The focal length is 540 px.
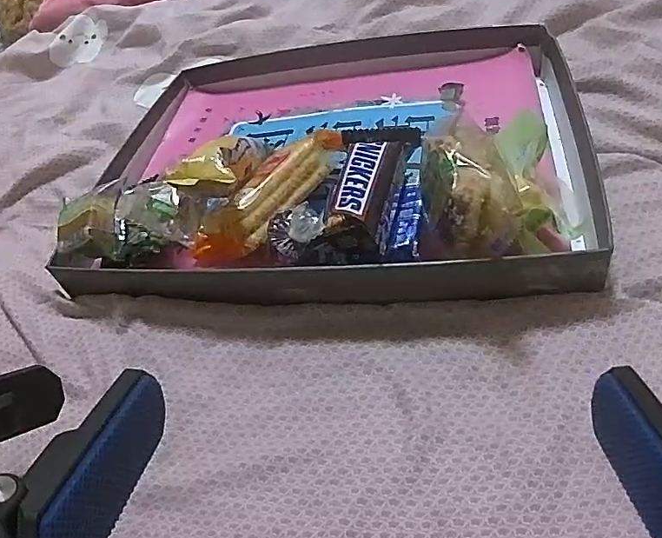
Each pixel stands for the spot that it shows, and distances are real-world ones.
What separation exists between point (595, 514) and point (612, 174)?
7.50 inches

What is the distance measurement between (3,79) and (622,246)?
2.267ft

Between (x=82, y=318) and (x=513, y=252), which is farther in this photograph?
(x=82, y=318)

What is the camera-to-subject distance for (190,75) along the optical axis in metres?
0.422

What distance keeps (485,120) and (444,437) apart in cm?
20.9

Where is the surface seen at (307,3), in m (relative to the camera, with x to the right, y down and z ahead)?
(-0.029, -0.272, 0.500)

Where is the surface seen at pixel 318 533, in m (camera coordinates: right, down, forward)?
(-0.006, 0.098, 0.181)

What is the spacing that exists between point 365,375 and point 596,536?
119mm

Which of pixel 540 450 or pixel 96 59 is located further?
pixel 96 59

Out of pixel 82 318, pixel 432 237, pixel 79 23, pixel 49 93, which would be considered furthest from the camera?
pixel 79 23

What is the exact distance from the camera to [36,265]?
1.093 ft

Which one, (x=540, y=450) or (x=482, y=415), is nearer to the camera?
(x=540, y=450)

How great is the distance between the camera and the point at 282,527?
18.6cm

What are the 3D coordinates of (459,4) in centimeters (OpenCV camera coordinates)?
(10.7, -22.5, 40.7)

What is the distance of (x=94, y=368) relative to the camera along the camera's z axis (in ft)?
0.859

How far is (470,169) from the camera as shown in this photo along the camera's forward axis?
0.686ft

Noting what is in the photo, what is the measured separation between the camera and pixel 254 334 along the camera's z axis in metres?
0.260

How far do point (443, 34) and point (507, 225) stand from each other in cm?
22.0

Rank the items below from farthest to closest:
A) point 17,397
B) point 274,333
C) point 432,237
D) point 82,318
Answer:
point 82,318, point 274,333, point 432,237, point 17,397

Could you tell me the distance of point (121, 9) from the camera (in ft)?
1.895

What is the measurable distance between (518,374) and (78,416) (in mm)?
210

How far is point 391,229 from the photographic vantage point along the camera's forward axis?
24.3 cm

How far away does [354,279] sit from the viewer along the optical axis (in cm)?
23.2
